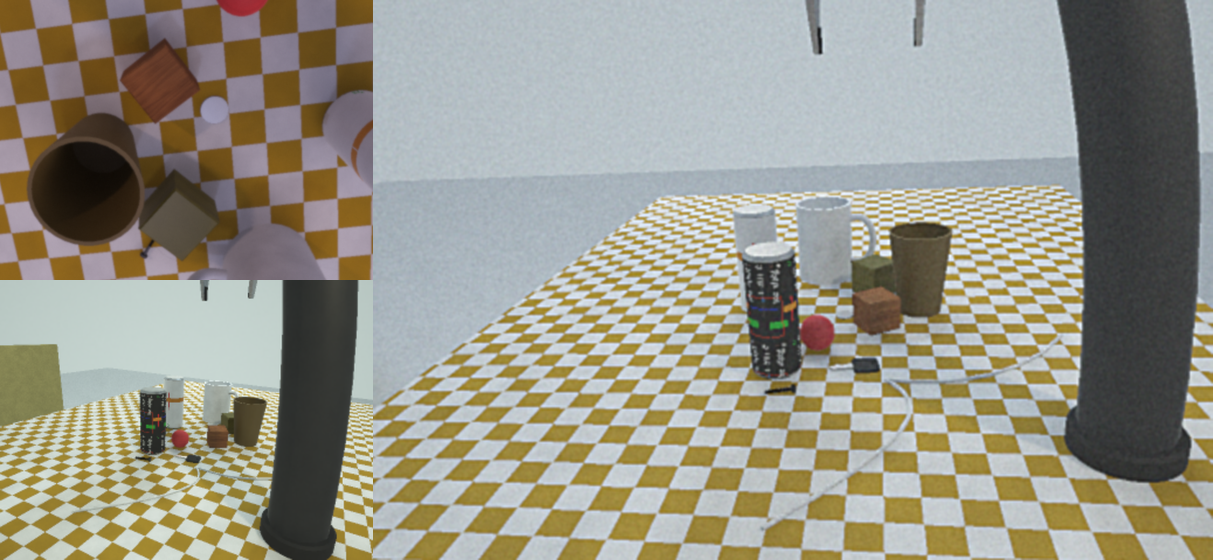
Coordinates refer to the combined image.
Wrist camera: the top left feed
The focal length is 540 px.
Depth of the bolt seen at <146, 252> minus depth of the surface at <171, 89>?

The offset in depth of the bolt seen at <146, 252> relative to the surface at <171, 89> is 7.7 centimetres.

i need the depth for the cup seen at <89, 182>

The camera sees the cup seen at <89, 182> at a depth of 42.3 centimetres.

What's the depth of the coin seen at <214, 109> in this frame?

The coin seen at <214, 109> appears at a camera distance of 43.4 centimetres.

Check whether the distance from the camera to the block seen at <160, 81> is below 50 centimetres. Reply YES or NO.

YES

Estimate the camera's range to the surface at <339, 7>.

The surface at <339, 7> lies at roughly 41.7 centimetres from the camera.

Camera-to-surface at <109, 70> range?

The surface at <109, 70> has a depth from the camera of 42.3 centimetres.

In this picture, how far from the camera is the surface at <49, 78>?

Seen from the camera, the surface at <49, 78> lies at a depth of 42.3 centimetres.

